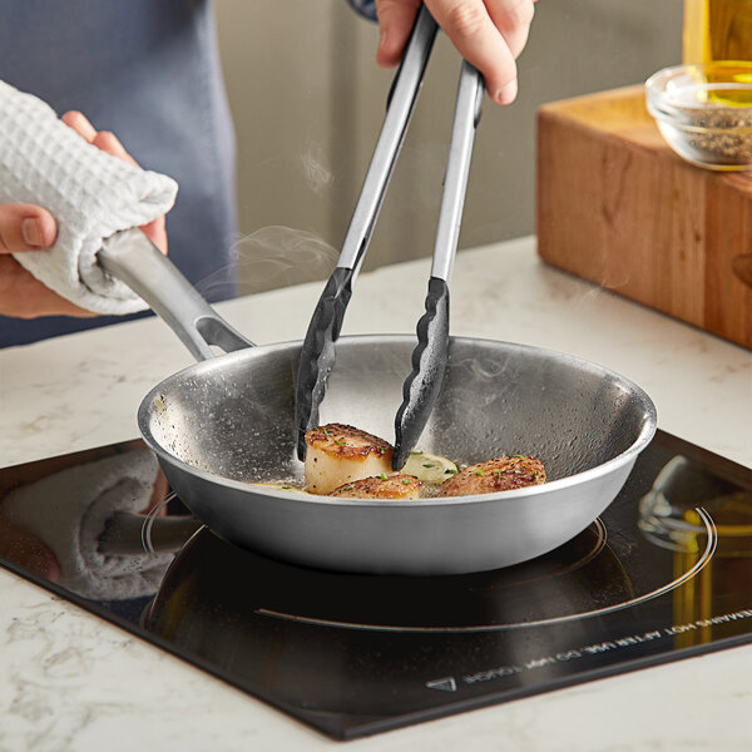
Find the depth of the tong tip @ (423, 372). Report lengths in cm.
~78.4 centimetres
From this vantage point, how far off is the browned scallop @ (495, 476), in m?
~0.736 metres
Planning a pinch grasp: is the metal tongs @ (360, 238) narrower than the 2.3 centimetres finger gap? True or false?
false
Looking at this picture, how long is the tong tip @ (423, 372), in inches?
~3.1 inches
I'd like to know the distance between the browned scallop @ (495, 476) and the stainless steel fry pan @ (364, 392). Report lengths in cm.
~13.9 centimetres
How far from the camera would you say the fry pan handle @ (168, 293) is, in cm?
~84.6 centimetres
